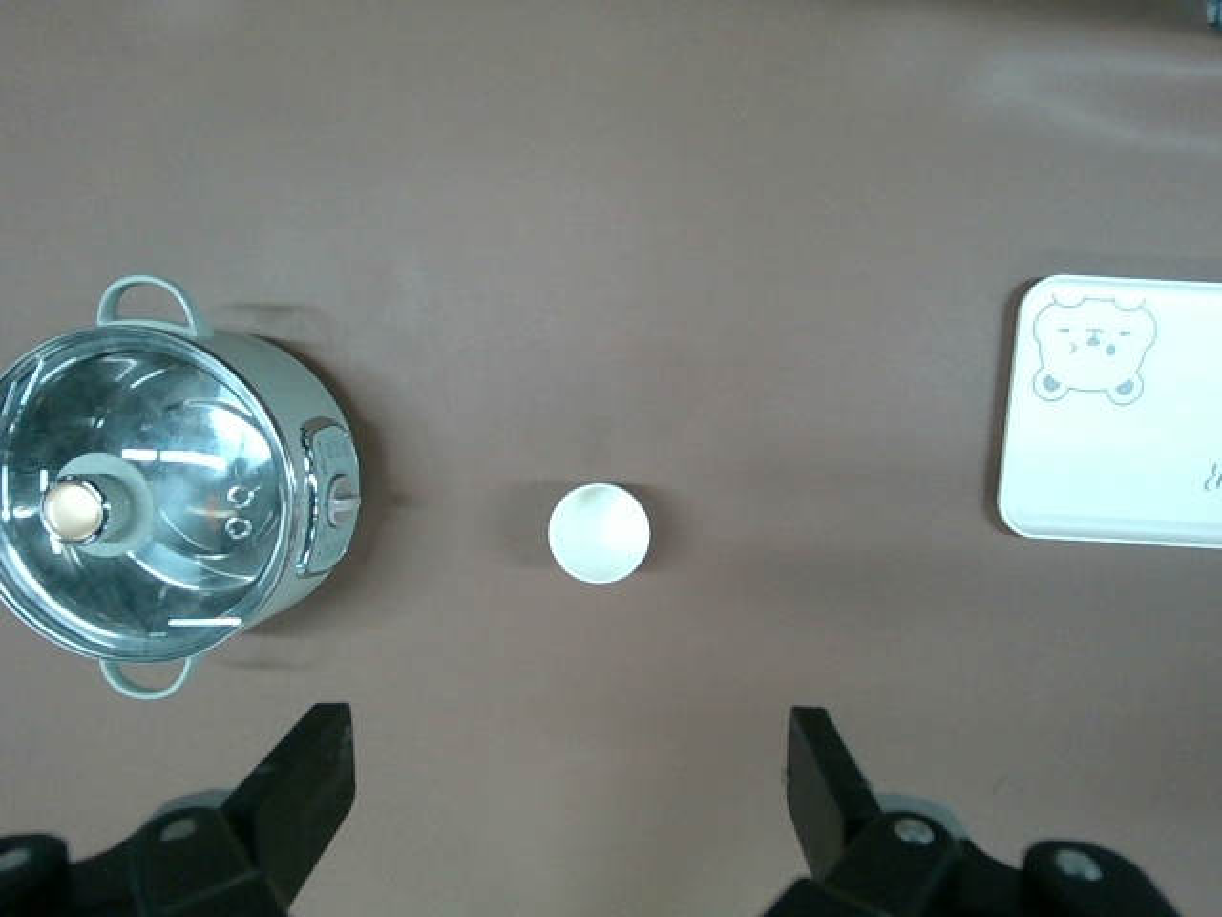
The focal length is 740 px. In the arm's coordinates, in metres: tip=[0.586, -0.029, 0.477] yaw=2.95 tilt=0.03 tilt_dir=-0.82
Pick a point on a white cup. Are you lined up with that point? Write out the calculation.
White cup: pixel (600, 524)
Going straight down, the gripper lands at: (618, 511)
Gap right in the picture ≈ -0.014 m
Gap up in the picture ≈ -0.010 m
Picture right, in the arm's axes = (cos(yaw), sin(yaw)) = (cos(2.95), sin(2.95)) = (-0.982, 0.190)
Picture up, in the arm's axes = (-sin(yaw), cos(yaw)) = (-0.190, -0.982)
Move = gap right * picture right + gap up * picture up = -0.014 * (-0.982, 0.190) + (-0.010) * (-0.190, -0.982) = (0.016, 0.007) m
Goal = tip + move = (0.586, -0.029) + (0.016, 0.007) = (0.602, -0.022) m
Distance to move = sqrt(0.016^2 + 0.007^2) = 0.017 m
Lined up (within 0.02 m)? 0.017 < 0.02, so yes
